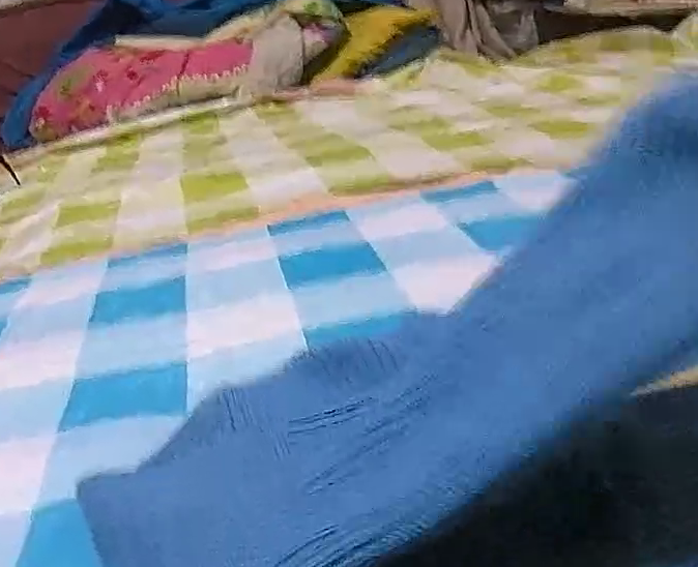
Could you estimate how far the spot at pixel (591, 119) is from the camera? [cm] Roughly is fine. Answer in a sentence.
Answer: The distance from the camera to the spot at pixel (591, 119) is 76 cm.
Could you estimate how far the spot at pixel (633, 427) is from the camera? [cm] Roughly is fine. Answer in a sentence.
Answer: The distance from the camera to the spot at pixel (633, 427) is 21 cm.
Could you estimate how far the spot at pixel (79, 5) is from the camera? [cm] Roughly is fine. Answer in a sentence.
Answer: The distance from the camera to the spot at pixel (79, 5) is 192 cm.
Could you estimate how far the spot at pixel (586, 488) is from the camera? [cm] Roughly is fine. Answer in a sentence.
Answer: The distance from the camera to the spot at pixel (586, 488) is 19 cm.
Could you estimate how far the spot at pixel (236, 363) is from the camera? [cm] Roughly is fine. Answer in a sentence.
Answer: The distance from the camera to the spot at pixel (236, 363) is 35 cm.
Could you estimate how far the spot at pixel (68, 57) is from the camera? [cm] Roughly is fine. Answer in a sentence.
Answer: The distance from the camera to the spot at pixel (68, 57) is 185 cm.
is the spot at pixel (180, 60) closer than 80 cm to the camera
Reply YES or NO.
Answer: NO
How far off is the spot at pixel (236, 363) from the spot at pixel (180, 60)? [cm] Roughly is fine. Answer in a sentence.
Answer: The Euclidean distance from the spot at pixel (180, 60) to the spot at pixel (236, 363) measures 152 cm.
